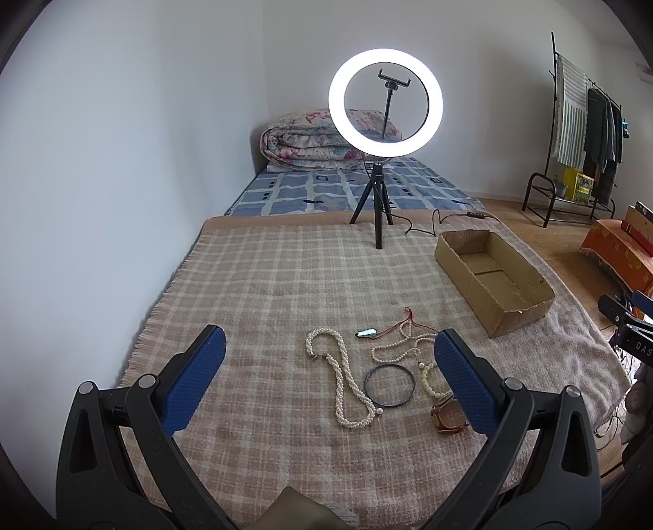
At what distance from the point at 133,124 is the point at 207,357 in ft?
1.65

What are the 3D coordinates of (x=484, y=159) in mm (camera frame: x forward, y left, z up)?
(1713, -1323, 829)

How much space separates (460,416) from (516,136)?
92.99 inches

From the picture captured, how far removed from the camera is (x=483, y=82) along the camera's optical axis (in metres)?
1.34

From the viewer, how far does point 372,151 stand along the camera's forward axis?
1.771 ft

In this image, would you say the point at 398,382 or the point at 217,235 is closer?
the point at 398,382

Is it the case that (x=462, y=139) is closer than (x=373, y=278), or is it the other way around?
(x=373, y=278)

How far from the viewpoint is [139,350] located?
0.33 metres

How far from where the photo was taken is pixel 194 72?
50.4 cm

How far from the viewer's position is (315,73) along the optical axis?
1.39 metres

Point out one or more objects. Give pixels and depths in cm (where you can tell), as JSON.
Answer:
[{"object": "folded quilt", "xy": [309, 140], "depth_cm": 120.4}, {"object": "twisted pearl necklace", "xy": [340, 378]}, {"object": "checked blanket", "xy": [265, 285], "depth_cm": 48.2}, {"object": "lit ring light", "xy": [385, 101]}, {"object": "tripod", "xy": [378, 209], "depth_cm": 59.8}]

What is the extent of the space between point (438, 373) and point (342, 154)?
3.907 feet

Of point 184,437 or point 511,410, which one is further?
point 184,437

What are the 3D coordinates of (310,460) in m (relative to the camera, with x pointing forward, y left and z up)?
(0.222, 0.020, -0.236)

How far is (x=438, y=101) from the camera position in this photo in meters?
0.45

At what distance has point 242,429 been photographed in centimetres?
25.1

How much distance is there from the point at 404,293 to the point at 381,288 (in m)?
0.04

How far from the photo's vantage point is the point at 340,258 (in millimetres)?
561
